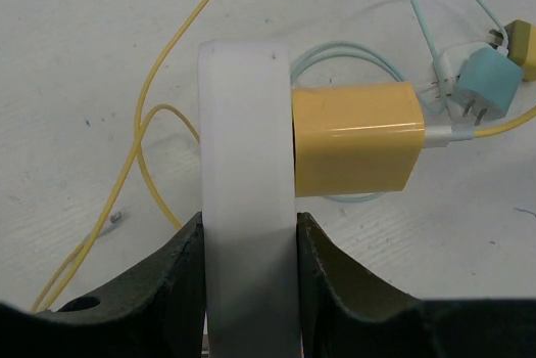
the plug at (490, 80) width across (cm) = 4.3
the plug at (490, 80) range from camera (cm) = 30.7
